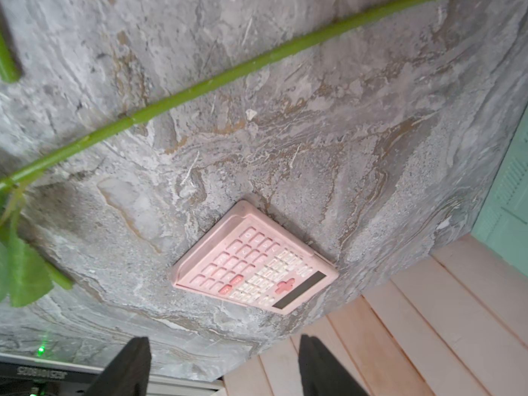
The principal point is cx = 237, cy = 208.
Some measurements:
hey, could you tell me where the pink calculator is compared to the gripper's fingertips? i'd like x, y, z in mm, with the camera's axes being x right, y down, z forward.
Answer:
[18, -6, 106]
